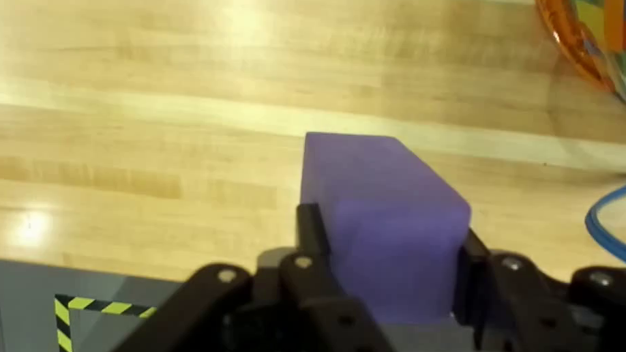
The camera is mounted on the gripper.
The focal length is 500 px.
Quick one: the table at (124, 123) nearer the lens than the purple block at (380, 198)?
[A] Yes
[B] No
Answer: [B]
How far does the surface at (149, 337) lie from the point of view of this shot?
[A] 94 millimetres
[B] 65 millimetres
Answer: [A]
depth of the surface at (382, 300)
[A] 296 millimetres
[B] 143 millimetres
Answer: [B]
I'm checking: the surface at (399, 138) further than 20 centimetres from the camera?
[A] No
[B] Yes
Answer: [B]
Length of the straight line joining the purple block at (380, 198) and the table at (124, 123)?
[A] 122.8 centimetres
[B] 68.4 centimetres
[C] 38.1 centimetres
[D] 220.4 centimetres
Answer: [C]
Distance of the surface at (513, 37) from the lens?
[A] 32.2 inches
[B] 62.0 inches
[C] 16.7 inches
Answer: [C]
